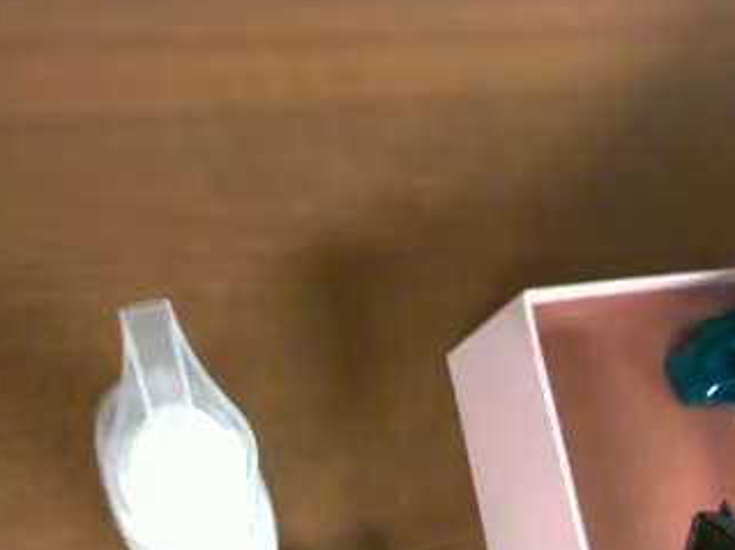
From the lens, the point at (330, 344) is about 14.3 inches away.
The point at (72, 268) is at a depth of 13.8 inches.
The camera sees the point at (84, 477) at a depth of 12.5 inches.
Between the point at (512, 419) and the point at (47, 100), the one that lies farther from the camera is the point at (47, 100).
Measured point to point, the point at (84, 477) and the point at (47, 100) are 7.7 inches apart.
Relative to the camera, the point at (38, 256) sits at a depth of 13.8 inches.
